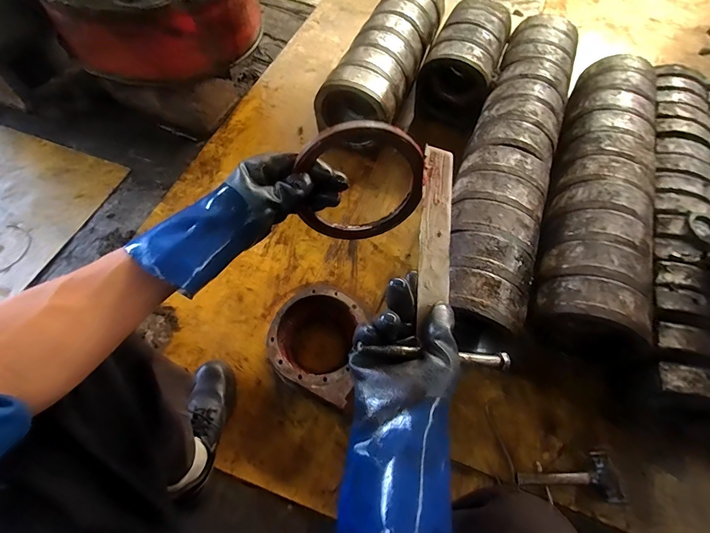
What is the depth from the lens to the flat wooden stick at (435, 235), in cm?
38.7
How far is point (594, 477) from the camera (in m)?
0.738
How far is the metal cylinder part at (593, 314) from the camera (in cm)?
79.1
